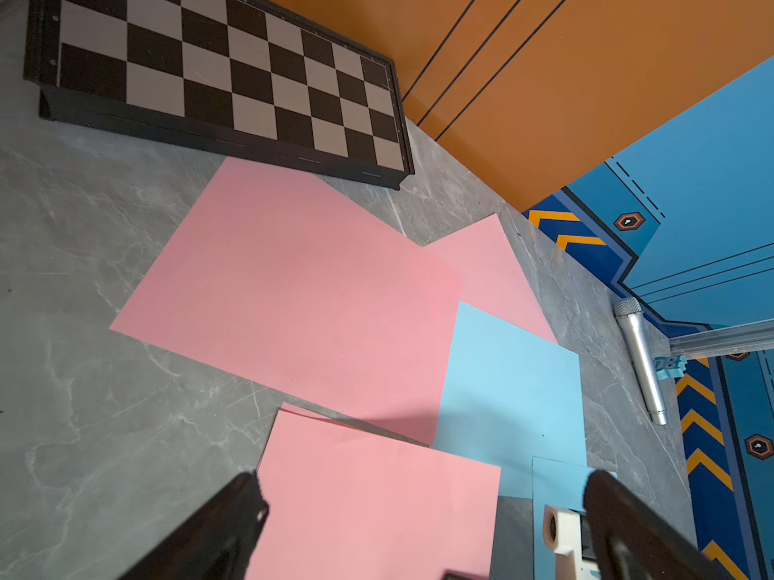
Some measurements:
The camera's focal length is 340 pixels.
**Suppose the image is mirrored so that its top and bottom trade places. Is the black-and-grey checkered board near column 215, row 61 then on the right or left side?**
left

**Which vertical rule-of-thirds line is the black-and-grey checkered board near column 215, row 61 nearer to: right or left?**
left

